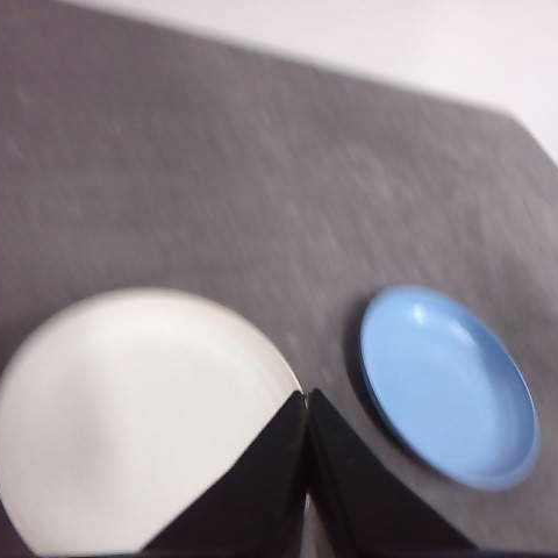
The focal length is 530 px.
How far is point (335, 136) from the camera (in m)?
0.699
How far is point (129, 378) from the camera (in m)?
0.362
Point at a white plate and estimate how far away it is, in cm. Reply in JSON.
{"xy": [138, 394], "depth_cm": 35.8}
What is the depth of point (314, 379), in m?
0.440
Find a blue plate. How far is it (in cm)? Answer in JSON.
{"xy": [445, 384], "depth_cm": 50.9}
